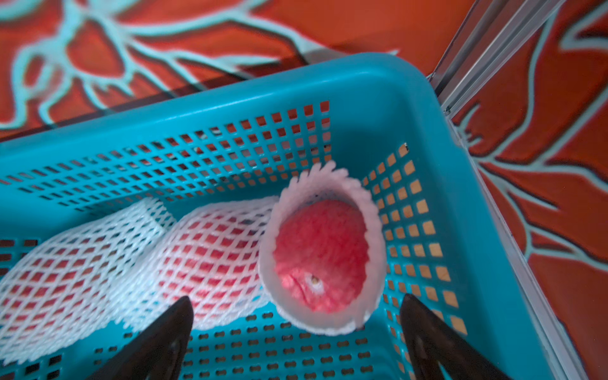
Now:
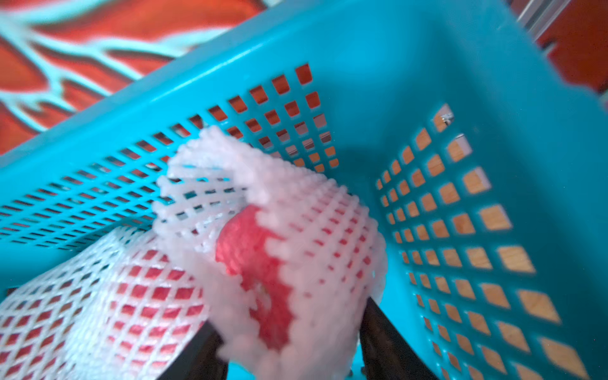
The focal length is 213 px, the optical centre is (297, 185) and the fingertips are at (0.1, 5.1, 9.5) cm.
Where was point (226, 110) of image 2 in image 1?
[267, 120]
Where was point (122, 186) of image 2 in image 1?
[165, 162]
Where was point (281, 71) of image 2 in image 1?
[311, 102]
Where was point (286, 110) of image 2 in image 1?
[306, 126]
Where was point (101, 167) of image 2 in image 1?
[158, 145]
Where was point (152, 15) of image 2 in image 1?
[217, 42]
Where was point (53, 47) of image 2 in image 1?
[141, 51]
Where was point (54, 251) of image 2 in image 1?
[70, 211]
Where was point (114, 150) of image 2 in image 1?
[176, 134]
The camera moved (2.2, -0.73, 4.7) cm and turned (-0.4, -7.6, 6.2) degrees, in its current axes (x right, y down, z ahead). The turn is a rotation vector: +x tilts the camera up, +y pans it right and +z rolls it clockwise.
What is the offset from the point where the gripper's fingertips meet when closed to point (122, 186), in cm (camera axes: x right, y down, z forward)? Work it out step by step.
Match in image 1: (165, 162)
Lens distortion: small
Corrected for the turn = (165, 162) rotated by (0.4, 7.6, -6.2) degrees = (200, 174)
Disparity in x = 200 − 122 = 78 px
Pixels from centre = 200 − 297 = -97 px
Depth = (focal length × move right − pixels from centre × move ahead) ÷ disparity = (213 × 2.2 − (-97) × 4.7) ÷ 78 = (468.6 − (-455.9)) ÷ 78 = 924.5 ÷ 78 = 11.9 cm
Right of the camera = (x − centre x) × depth ÷ focal length = (122 − 297) × 11.9 ÷ 213 = -9.8 cm
Down from the camera = (y − centre y) × depth ÷ focal length = (186 − 185) × 11.9 ÷ 213 = 0.1 cm
From the fingertips = (right, down, depth) − fingertips = (-9.8, 0.1, 11.9) − (0.1, 5.1, 9.5) = (-9.9, -5.0, 2.4) cm
Between the fingers? no
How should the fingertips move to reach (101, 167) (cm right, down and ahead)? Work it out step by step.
Match in image 1: (158, 145)
Lens distortion: small
Corrected for the turn = (158, 145) rotated by (0.4, 7.6, -6.2) degrees = (192, 159)
Disparity in x = 192 − 101 = 91 px
Pixels from centre = 192 − 297 = -105 px
Depth = (focal length × move right − pixels from centre × move ahead) ÷ disparity = (213 × 2.2 − (-105) × 4.7) ÷ 91 = (468.6 − (-493.5)) ÷ 91 = 962.1 ÷ 91 = 10.6 cm
Right of the camera = (x − centre x) × depth ÷ focal length = (101 − 297) × 10.6 ÷ 213 = -9.8 cm
Down from the camera = (y − centre y) × depth ÷ focal length = (167 − 185) × 10.6 ÷ 213 = -0.9 cm
From the fingertips = (right, down, depth) − fingertips = (-9.8, -0.9, 10.6) − (0.1, 5.1, 9.5) = (-9.9, -6.0, 1.1) cm
Between the fingers? no
